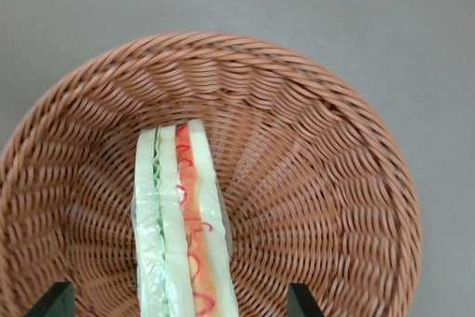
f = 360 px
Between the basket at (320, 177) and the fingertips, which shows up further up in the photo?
The basket at (320, 177).
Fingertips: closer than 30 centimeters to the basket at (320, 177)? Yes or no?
Yes.
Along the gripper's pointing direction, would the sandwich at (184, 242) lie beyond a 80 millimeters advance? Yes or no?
No.
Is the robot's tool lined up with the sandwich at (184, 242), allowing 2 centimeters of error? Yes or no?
Yes.
